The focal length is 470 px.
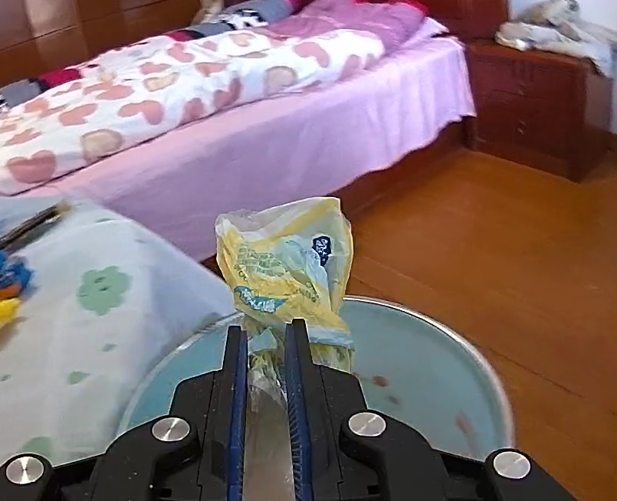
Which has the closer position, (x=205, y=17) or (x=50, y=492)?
(x=50, y=492)

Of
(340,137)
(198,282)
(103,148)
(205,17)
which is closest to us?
(198,282)

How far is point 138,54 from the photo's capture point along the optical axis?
1787 millimetres

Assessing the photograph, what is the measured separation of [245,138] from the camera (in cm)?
120.7

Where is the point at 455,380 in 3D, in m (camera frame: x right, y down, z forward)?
(0.094, 0.082, 0.282)

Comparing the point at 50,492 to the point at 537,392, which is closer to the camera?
the point at 50,492

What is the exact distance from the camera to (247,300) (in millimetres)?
135

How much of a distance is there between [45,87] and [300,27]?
1.09 metres

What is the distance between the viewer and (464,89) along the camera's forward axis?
176.7 centimetres

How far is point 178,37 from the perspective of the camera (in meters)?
2.05

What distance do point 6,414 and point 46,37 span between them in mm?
3521

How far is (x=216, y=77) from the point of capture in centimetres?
123.8

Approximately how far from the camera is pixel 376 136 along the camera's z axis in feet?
5.00

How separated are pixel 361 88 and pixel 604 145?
1101 millimetres

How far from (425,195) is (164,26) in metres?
2.87

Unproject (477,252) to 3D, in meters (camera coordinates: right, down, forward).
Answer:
(0.503, 0.011, 1.345)

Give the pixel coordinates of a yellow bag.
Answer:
(289, 264)

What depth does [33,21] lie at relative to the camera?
2.72m
